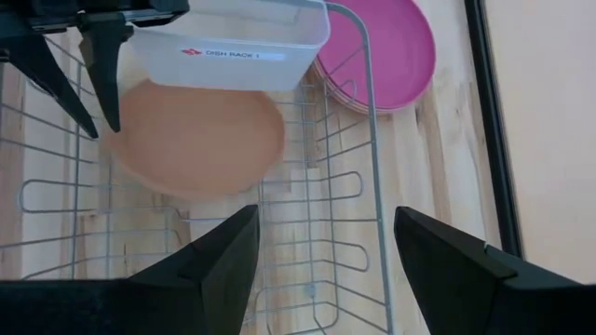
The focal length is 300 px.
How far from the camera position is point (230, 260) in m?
0.073

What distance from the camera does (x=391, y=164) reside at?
1.540 ft

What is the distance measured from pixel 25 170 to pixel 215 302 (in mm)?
403

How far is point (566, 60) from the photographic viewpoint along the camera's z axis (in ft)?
2.044

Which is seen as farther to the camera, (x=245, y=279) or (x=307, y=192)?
(x=307, y=192)

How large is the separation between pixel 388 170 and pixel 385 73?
0.148 metres

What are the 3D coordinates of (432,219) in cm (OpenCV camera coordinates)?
(4.1, 1.5, 9.4)

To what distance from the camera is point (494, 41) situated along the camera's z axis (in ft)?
1.878

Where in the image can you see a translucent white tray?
(223,47)

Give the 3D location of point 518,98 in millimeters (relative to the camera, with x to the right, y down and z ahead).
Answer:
(413, -138, 571)

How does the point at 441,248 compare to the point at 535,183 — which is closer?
the point at 441,248

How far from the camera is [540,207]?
0.553 metres

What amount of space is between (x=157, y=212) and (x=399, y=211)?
1.122ft

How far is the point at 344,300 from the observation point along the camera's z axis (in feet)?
1.379

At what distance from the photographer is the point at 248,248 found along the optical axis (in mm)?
87

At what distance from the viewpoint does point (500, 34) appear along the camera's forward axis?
578 millimetres

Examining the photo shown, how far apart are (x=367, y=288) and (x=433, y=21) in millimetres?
466
